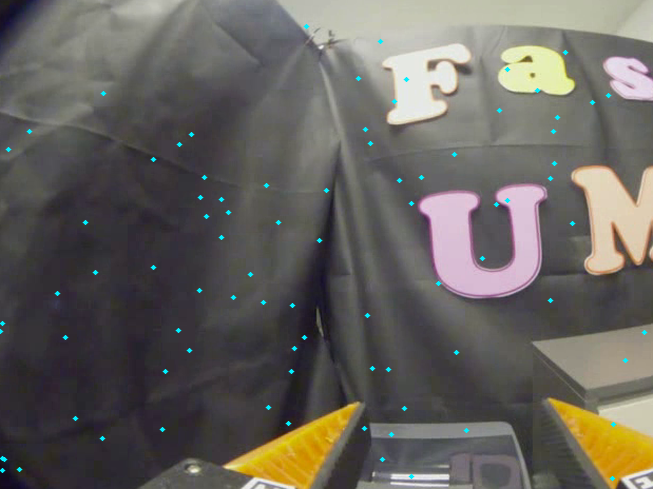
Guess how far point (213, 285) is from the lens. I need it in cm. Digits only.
57.0

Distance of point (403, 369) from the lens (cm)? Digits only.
66.5

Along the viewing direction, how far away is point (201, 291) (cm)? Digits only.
54.7

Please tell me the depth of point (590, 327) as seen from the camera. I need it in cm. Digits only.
50.6

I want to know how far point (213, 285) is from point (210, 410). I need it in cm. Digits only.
23.4

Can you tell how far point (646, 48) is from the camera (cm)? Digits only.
52.3

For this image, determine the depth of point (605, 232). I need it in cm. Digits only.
51.9

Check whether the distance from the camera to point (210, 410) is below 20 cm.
Nope

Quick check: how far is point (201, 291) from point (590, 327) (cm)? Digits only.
72.1

